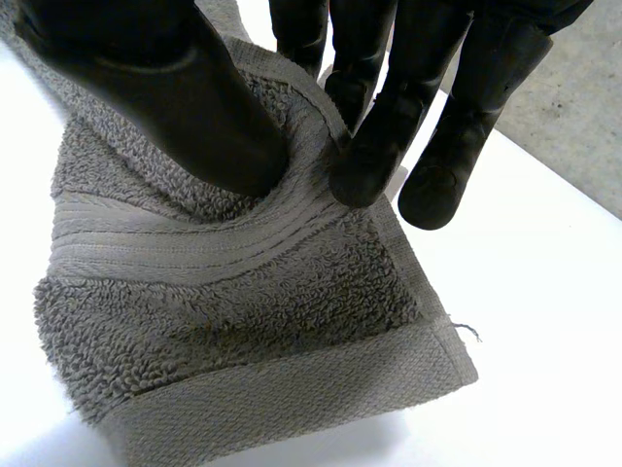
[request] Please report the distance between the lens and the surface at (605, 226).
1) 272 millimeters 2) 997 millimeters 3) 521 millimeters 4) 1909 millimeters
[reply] 3
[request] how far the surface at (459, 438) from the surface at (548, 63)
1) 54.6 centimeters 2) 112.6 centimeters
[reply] 1
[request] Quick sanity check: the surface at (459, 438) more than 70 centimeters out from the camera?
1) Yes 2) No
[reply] 2
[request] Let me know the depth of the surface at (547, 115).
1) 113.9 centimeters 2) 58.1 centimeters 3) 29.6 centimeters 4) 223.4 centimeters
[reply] 2
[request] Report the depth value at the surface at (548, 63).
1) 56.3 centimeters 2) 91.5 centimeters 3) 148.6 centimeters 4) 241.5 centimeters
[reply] 1
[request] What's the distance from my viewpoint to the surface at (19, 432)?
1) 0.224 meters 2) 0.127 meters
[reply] 1
